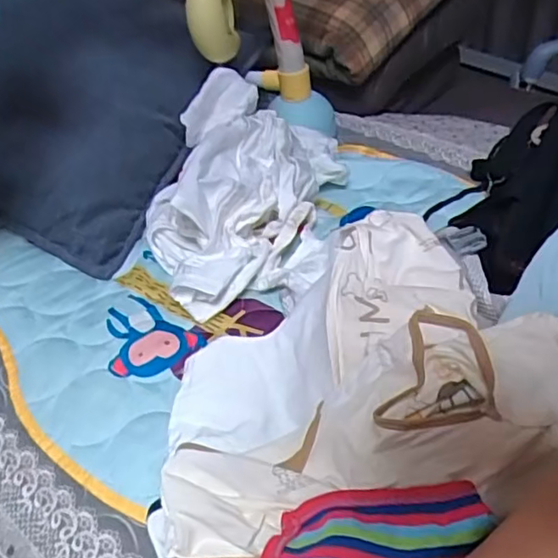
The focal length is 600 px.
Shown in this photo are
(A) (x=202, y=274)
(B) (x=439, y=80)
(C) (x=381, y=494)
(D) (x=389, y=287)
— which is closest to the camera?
(C) (x=381, y=494)

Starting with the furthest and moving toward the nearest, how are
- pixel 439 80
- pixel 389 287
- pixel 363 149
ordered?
pixel 439 80 → pixel 363 149 → pixel 389 287

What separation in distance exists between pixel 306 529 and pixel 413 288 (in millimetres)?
206

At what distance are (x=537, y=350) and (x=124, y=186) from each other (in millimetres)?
468

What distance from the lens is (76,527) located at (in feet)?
1.50

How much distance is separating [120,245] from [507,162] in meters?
0.45

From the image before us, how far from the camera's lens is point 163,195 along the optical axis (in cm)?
66.9

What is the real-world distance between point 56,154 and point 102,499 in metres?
0.37

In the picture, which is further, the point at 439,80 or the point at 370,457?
the point at 439,80

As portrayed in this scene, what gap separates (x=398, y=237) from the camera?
1.774 ft

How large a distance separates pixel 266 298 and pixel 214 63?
293 millimetres

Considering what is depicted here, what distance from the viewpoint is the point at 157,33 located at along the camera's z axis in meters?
0.71

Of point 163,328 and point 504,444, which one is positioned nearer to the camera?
point 504,444

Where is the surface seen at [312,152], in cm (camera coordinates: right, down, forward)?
(3.9, -14.8, 70.3)

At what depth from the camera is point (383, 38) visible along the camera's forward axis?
32.33 inches

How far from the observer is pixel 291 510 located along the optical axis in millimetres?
414

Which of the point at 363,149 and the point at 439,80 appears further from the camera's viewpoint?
the point at 439,80

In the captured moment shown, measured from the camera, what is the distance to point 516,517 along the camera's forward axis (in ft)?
1.05

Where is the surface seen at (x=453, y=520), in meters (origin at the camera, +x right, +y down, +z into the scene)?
(0.112, 0.155, 0.386)

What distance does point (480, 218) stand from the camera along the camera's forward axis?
56.9 centimetres

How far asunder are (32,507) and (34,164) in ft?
1.14

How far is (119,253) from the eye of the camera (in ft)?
2.18

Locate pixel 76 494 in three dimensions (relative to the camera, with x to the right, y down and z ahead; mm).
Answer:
(-160, 170, 473)
